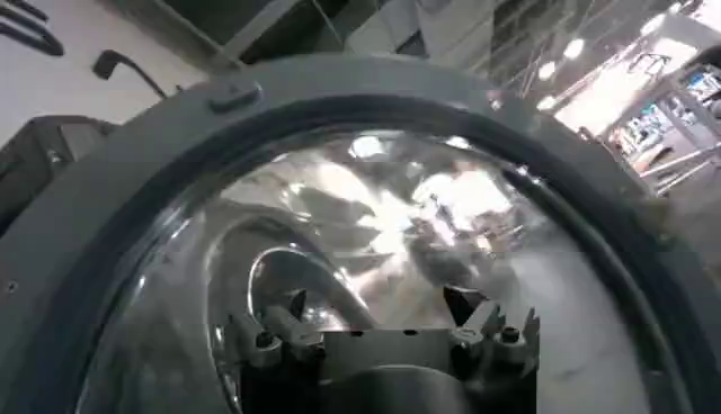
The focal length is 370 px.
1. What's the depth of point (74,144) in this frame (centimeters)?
Roughly 46.1cm.
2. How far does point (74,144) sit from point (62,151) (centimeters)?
Roughly 1.6cm.
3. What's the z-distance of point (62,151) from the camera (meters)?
Roughly 0.451m.
